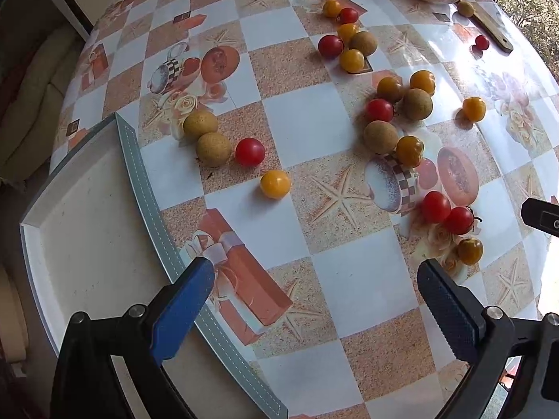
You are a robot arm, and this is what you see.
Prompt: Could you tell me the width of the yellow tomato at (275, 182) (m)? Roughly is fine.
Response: Somewhere near 0.02 m.

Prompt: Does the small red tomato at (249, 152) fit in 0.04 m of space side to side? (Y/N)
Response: Y

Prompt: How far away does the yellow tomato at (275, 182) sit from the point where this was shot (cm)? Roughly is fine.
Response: The yellow tomato at (275, 182) sits about 16 cm away.

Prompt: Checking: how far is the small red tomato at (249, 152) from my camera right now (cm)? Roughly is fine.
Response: 17 cm from the camera.

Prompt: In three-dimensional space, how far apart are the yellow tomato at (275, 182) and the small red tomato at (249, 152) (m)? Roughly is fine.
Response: Roughly 0.03 m.

